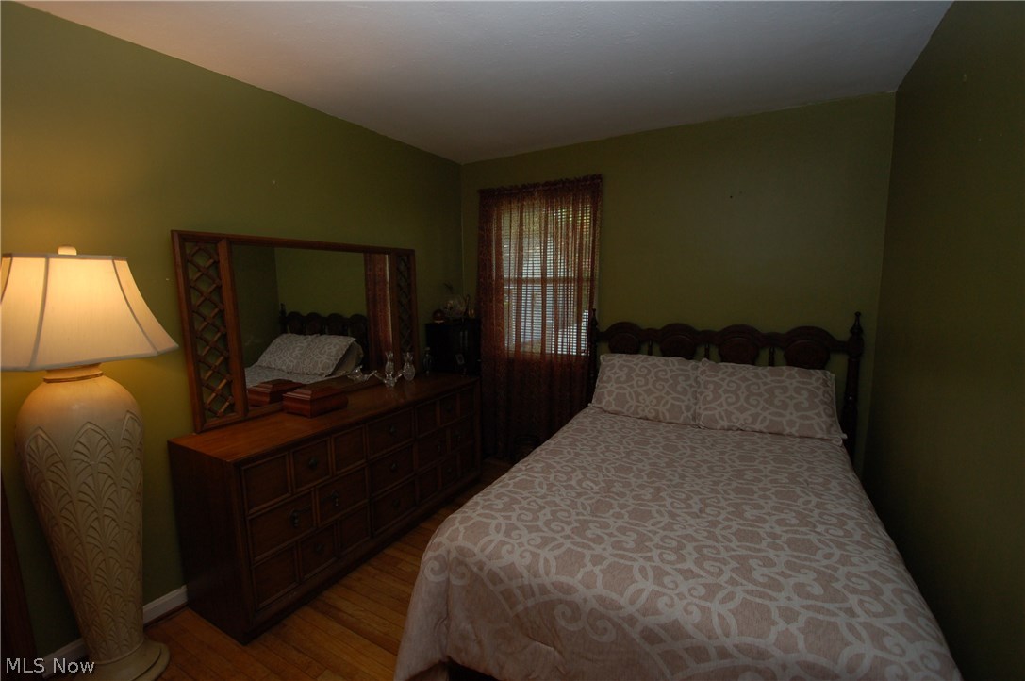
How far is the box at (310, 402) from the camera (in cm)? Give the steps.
Opposite edges: (281, 405), (347, 397)
True size ~ 36.1 cm
Size in the image = sqrt((347 - 281)**2 + (405 - 397)**2) = 66 px
Focal length ~ 430 px
Distance from the camera = focal length * true size / size in the image = 430 * 36.1 / 66 = 235.2 cm
